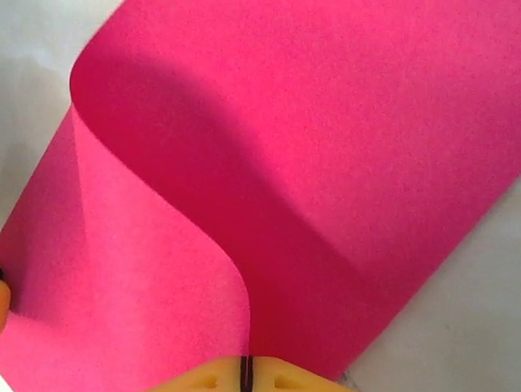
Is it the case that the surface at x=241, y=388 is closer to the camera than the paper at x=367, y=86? yes
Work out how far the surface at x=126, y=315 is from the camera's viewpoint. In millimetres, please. approximately 115 millimetres
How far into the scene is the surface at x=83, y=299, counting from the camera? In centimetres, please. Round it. approximately 13 centimetres
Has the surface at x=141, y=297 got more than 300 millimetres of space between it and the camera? no
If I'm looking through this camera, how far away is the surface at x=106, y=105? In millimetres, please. approximately 121 millimetres
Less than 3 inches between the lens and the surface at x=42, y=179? no
